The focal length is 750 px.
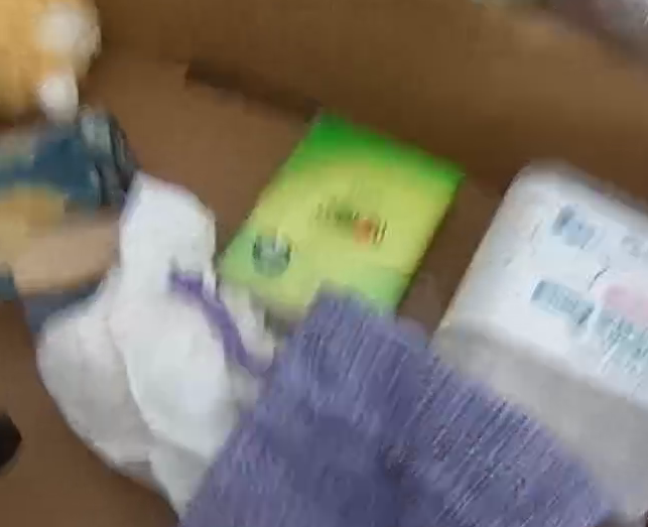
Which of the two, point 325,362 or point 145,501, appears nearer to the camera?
point 325,362

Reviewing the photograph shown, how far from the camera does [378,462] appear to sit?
147mm

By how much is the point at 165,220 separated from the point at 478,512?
0.11m

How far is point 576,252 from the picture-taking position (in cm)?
18.3

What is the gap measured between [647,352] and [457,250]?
0.06m

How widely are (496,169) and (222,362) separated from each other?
0.10 m

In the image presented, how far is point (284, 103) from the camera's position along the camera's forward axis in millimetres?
235

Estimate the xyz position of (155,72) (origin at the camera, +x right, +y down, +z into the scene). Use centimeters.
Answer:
(-5.8, -6.7, 25.0)

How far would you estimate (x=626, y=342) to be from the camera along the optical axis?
170 millimetres

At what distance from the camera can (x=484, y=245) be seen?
18.7cm

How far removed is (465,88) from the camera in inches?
7.96

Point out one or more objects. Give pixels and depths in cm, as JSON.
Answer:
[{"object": "purple pouch", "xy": [378, 485], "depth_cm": 14.7}, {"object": "tissue pack", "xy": [579, 283], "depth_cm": 17.8}]

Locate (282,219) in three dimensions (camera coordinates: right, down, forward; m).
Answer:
(-0.011, -0.012, 0.205)

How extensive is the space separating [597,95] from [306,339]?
0.10 meters

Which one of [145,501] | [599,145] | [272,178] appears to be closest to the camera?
[145,501]

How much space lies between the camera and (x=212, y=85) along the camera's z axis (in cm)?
24.3

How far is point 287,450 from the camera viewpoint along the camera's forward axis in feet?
0.50

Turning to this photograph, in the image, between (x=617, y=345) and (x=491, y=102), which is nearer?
(x=617, y=345)
